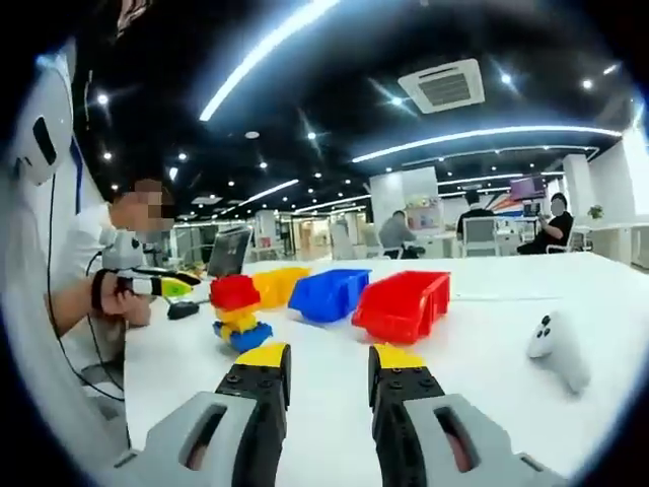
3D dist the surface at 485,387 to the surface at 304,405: 191mm
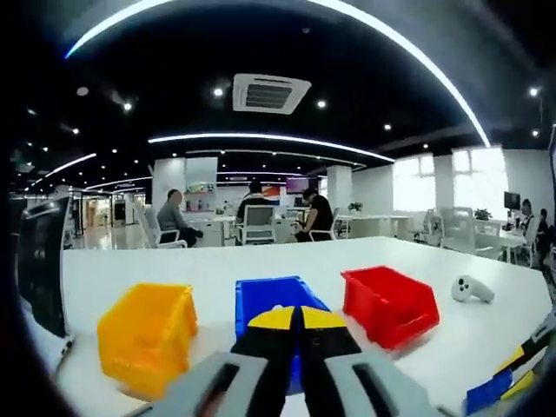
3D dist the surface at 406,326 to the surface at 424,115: 3876mm
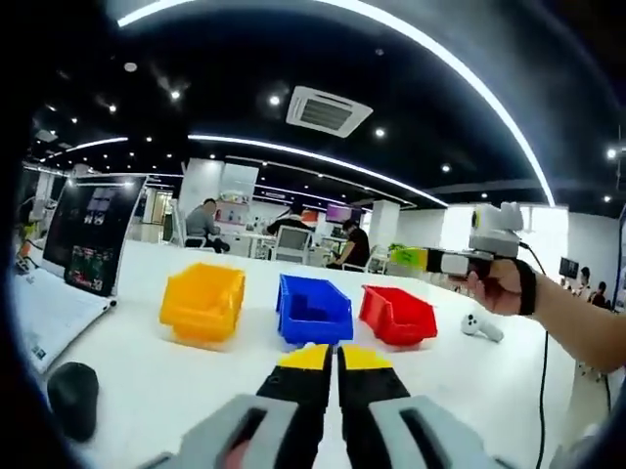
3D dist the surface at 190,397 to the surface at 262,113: 3378mm
